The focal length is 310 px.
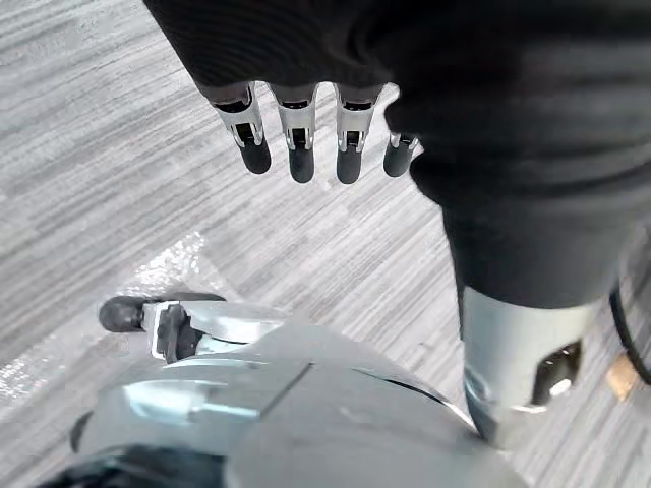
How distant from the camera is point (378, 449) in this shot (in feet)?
0.268

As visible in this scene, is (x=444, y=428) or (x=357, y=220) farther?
(x=357, y=220)

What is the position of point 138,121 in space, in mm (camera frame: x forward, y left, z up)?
(521, 330, 223)

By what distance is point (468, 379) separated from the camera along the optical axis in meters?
0.087

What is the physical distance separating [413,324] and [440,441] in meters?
0.595

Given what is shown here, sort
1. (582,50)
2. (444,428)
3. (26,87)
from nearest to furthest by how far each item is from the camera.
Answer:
1. (582,50)
2. (444,428)
3. (26,87)

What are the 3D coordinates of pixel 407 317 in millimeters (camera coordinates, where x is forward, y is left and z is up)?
(655, -156, -137)

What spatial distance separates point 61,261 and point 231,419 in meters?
0.543

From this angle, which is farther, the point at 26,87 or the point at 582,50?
the point at 26,87

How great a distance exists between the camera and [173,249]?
51.9 cm

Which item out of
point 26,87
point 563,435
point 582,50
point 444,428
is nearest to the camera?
point 582,50

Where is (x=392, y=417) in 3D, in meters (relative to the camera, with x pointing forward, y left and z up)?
(0.097, -0.018, -0.052)

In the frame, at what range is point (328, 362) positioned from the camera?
136 mm

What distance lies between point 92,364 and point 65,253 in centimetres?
17.7

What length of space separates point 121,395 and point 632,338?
1.233 metres

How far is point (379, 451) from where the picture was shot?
81mm

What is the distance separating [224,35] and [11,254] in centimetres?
59.5

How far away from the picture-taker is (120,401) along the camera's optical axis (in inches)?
4.56

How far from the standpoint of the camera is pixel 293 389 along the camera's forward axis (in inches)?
4.33

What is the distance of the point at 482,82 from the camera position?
5.0cm

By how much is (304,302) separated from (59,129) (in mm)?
488

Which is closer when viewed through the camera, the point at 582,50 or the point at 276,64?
the point at 582,50

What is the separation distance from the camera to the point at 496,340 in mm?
74
